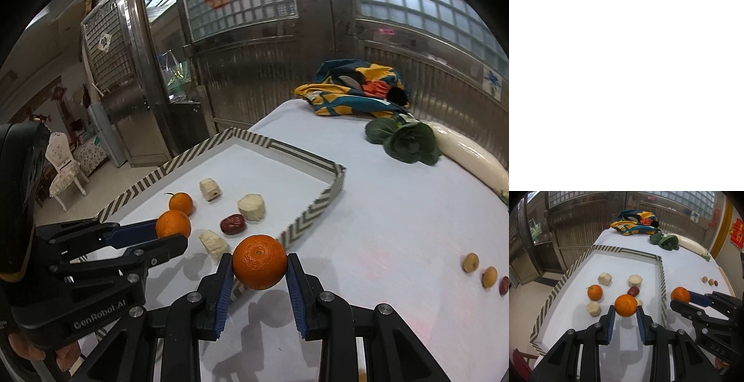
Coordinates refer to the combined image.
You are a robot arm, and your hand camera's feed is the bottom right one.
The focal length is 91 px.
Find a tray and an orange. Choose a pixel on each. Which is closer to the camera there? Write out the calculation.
Tray: pixel (620, 250), depth: about 26.8 cm
Orange: pixel (626, 305), depth: about 10.9 cm
Comparison: 10.9 < 26.8
Answer: orange
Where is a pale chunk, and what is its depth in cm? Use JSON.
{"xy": [593, 311], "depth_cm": 15.1}
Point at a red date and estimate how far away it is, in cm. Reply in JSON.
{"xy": [633, 291], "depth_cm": 18.4}
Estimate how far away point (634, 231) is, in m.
0.420
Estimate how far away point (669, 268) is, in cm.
27.5
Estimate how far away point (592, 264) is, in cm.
25.3
